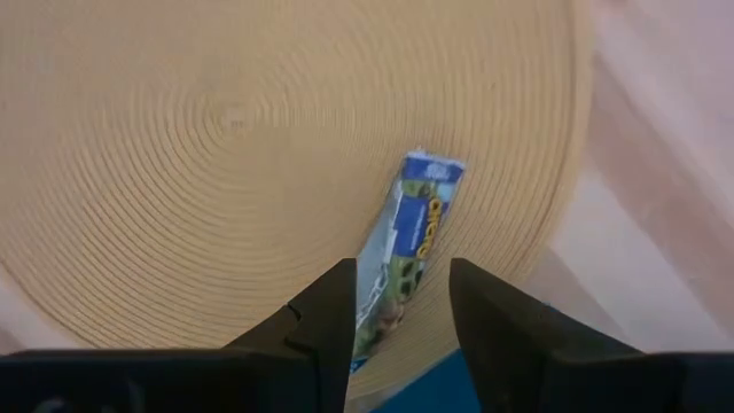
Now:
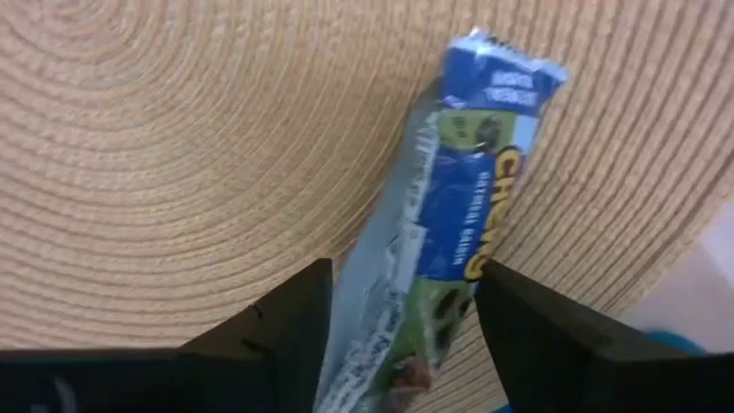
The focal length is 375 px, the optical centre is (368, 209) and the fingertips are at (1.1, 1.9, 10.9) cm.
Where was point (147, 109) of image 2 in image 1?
[263, 176]
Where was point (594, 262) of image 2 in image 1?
[490, 258]
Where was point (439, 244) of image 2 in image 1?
[403, 239]
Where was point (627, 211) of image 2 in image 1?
[501, 230]
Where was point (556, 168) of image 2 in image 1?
[461, 206]
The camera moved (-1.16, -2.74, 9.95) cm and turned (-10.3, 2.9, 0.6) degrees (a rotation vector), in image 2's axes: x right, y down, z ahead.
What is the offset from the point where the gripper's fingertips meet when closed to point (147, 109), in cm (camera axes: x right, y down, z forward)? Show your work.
In image 1: (263, 176)
Lens distortion: small
Corrected for the turn = (263, 176) rotated by (10.3, -2.9, -0.6) degrees = (238, 106)
Parallax in x = 238 - 147 = 91 px
Pixels from centre = 238 - 368 = -130 px
Depth = (focal length * move right - pixels from centre * move ahead) / parallax = (375 * (-1.16) - (-130) * 9.95) / 91 = (-435 - (-1293.5)) / 91 = 858.5 / 91 = 9.4 cm
Right of the camera = (x - centre x) * depth / focal length = (147 - 368) * 9.4 / 375 = -5.5 cm
Down from the camera = (y - centre y) * depth / focal length = (109 - 209) * 9.4 / 375 = -2.5 cm
Offset = (right, down, depth) - fingertips = (-5.5, -2.5, 9.4) - (1.1, 1.9, 10.9) = (-6.6, -4.4, -1.5) cm
Between the fingers? no
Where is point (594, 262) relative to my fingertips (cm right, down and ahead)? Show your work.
In image 1: (490, 258)
Lens distortion: small
Corrected for the turn = (490, 258) rotated by (10.3, -2.9, -0.6) degrees = (469, 189)
Parallax in x = 469 - 594 = -125 px
Pixels from centre = 469 - 368 = 101 px
Depth = (focal length * move right - pixels from centre * move ahead) / parallax = (375 * (-1.16) - 101 * 9.95) / (-125) = (-435 - 1004.95) / (-125) = -1439.95 / (-125) = 11.5 cm
Right of the camera = (x - centre x) * depth / focal length = (594 - 368) * 11.5 / 375 = 6.9 cm
Down from the camera = (y - centre y) * depth / focal length = (262 - 209) * 11.5 / 375 = 1.6 cm
Offset = (right, down, depth) - fingertips = (6.9, 1.6, 11.5) - (1.1, 1.9, 10.9) = (5.8, -0.3, 0.6) cm
Between the fingers? no
